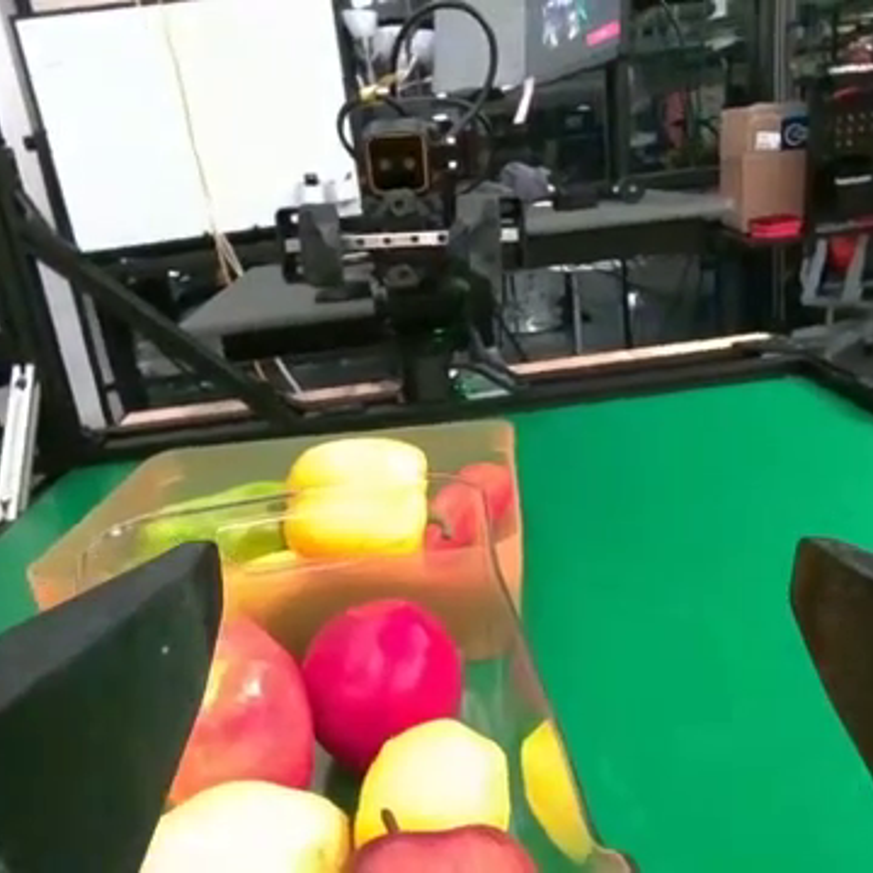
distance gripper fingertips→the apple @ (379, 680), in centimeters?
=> 21.6 cm
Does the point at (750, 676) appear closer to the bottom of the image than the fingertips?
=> yes
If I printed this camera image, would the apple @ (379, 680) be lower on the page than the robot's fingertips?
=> yes
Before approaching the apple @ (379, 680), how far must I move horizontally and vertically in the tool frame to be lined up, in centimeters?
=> left 3.8 cm / down 14.1 cm
